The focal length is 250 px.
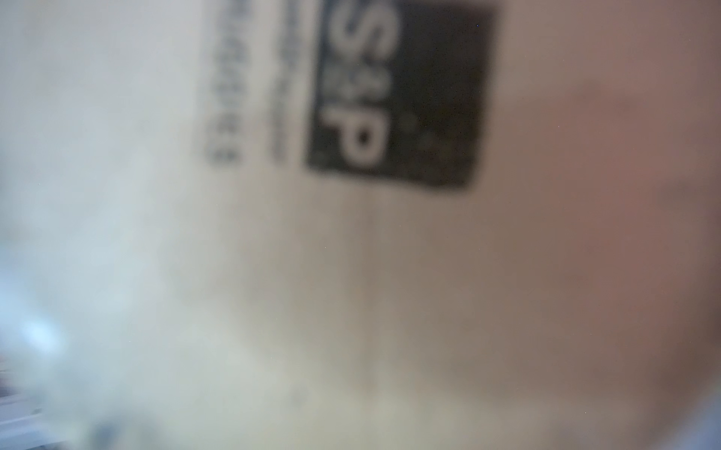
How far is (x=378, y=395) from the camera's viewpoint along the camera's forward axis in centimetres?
3.7

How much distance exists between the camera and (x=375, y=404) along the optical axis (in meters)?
0.043

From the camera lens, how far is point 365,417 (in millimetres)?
45
